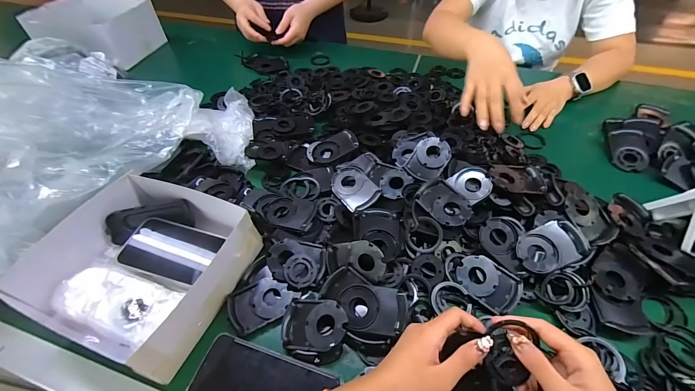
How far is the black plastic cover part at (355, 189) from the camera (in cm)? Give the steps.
Opposite edges: (338, 170), (370, 205)
True span ≈ 7.7 cm
Span in pixels = √((370 − 338)² + (205 − 170)²) = 47 px
Focal length ≈ 320 px
Distance = focal length × true span / span in pixels = 320 × 7.7 / 47 = 52.4 cm
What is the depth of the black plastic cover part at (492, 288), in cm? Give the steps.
Opposite edges: (460, 260), (517, 304)
True span ≈ 9.4 cm
Span in pixels = √((517 − 460)² + (304 − 260)²) = 72 px
Distance = focal length × true span / span in pixels = 320 × 9.4 / 72 = 41.8 cm
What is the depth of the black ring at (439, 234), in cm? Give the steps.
Opposite edges: (405, 235), (443, 235)
True span ≈ 5.3 cm
Span in pixels = 443 − 405 = 38 px
Distance = focal length × true span / span in pixels = 320 × 5.3 / 38 = 44.6 cm
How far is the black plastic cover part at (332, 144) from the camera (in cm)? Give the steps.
Opposite edges: (307, 158), (356, 138)
True span ≈ 9.8 cm
Span in pixels = √((356 − 307)² + (158 − 138)²) = 53 px
Distance = focal length × true span / span in pixels = 320 × 9.8 / 53 = 59.2 cm
